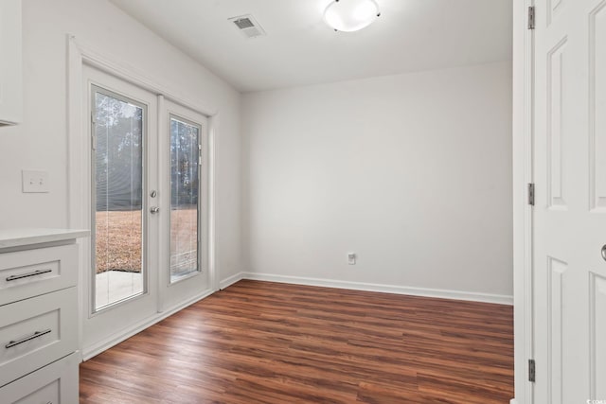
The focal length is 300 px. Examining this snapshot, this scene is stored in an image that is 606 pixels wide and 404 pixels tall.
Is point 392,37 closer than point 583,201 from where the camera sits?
No

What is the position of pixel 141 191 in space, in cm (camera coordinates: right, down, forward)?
(-138, -9, 256)

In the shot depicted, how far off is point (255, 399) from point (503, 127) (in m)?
3.27

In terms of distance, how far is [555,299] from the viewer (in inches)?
43.4

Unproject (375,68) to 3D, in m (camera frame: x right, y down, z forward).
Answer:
(0.79, -1.45, 3.27)

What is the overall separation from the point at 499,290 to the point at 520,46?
2.61 m

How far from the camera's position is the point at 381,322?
260cm

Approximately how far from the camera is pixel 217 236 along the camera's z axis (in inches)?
137

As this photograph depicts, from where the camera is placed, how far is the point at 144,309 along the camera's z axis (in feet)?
8.42

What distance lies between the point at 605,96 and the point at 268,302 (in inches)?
114

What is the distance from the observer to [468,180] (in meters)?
3.18

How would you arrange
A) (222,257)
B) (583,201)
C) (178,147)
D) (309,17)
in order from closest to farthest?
(583,201) → (309,17) → (178,147) → (222,257)

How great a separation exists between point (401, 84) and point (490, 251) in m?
2.04

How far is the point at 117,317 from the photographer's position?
231 centimetres

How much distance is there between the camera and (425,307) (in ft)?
9.75

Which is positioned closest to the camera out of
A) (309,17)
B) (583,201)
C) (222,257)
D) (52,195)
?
(583,201)

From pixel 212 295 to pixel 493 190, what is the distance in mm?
3199

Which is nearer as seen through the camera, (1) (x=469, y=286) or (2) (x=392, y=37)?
(2) (x=392, y=37)

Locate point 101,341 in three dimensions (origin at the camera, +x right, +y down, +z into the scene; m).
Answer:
(-1.43, 0.99, 2.14)

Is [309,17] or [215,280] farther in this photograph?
[215,280]

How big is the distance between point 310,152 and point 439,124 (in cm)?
150

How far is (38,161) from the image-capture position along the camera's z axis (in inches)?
68.5

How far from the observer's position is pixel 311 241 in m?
3.76
